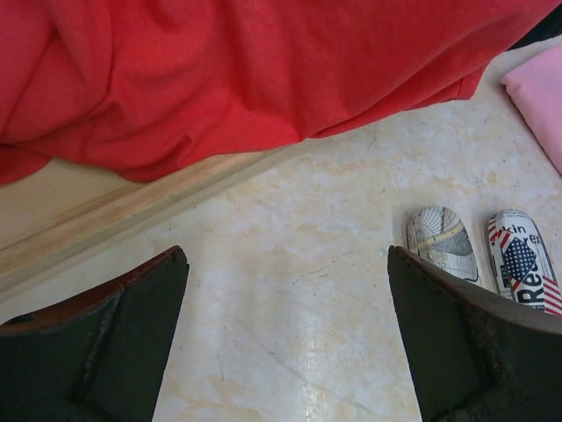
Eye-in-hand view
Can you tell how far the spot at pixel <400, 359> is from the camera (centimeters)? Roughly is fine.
30
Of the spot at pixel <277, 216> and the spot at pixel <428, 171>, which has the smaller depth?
spot at pixel <277, 216>
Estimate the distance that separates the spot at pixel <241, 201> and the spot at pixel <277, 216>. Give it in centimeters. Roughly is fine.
3
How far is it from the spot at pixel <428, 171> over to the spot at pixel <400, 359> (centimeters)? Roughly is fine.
20
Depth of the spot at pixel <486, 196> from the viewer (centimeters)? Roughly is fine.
40
